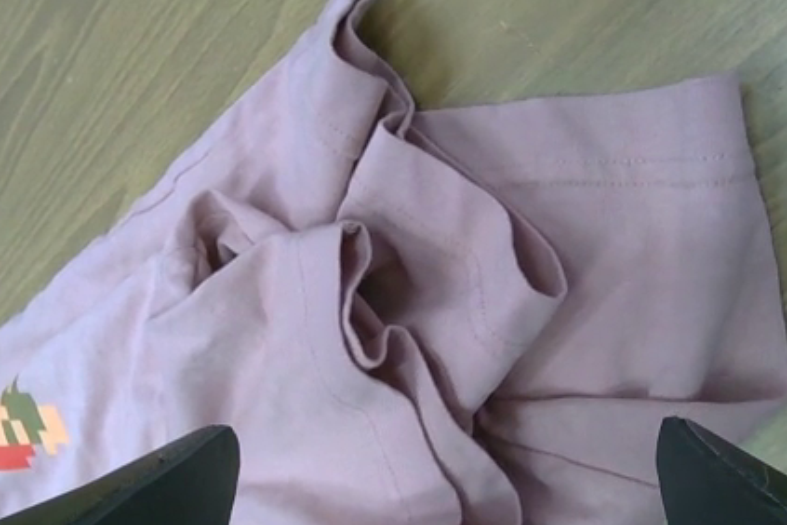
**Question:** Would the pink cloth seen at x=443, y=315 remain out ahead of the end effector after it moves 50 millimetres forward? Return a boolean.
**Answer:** true

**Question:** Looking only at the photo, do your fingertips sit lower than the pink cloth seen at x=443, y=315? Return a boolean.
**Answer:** true

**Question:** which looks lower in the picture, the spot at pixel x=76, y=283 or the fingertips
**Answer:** the fingertips

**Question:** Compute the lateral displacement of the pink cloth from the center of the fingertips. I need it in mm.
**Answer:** 3 millimetres to the left

